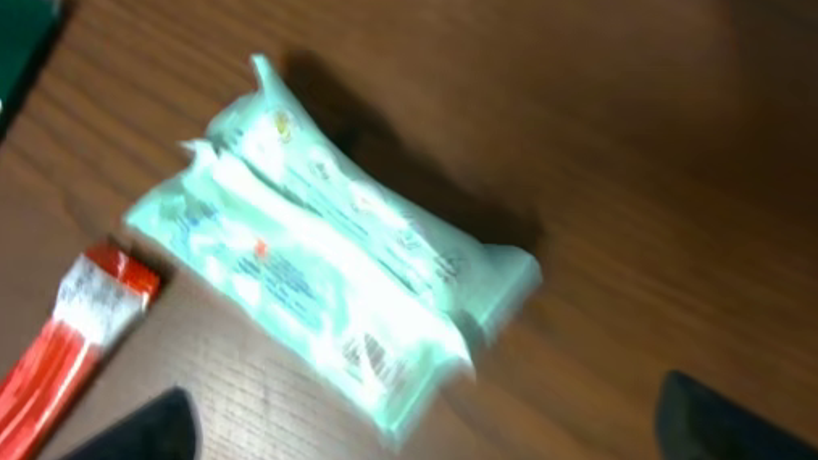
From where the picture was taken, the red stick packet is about 203 mm away.
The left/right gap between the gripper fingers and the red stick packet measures 120 mm to the left.
